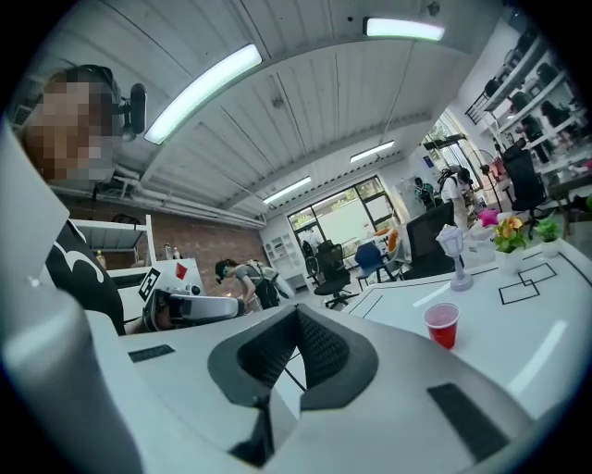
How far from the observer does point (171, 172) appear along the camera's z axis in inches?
64.43

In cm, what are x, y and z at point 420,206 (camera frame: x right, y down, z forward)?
(368.8, -89.4, 324.5)

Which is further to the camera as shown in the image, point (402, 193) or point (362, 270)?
point (402, 193)

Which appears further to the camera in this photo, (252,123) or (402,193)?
(402,193)

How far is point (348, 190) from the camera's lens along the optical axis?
435.5cm

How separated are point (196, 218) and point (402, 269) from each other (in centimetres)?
350.2

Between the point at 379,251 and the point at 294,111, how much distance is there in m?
2.457

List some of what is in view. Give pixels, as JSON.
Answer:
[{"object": "cup", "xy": [442, 324]}]

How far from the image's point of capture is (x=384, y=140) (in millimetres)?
2736

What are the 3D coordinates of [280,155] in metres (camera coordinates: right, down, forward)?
(-0.274, -1.565, 2.422)

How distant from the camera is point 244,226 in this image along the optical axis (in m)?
4.153

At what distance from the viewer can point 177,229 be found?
6.547 feet

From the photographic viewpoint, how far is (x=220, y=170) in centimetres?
215.9

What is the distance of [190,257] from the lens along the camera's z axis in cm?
204.3

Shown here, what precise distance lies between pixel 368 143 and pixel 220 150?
3262mm

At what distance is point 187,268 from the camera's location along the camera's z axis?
1.365 metres

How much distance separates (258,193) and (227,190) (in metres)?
0.866

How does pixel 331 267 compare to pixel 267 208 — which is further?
pixel 267 208
